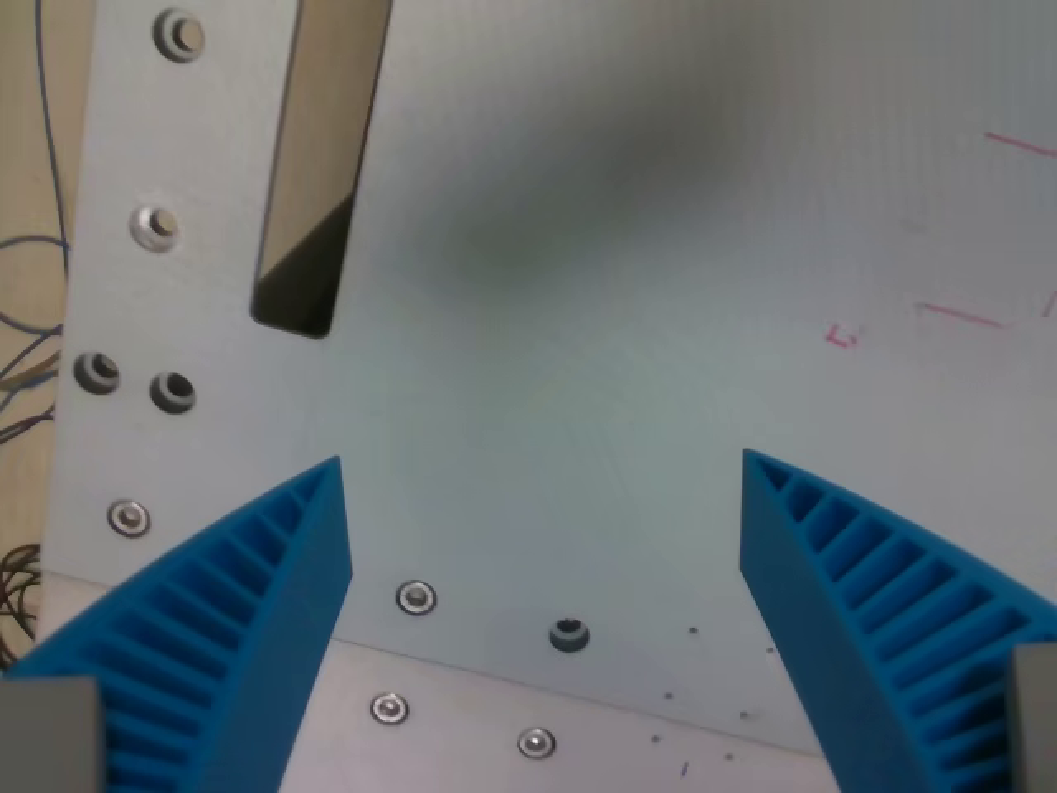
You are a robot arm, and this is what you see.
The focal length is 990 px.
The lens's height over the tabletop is 15 in.
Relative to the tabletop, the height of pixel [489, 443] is 0 in.
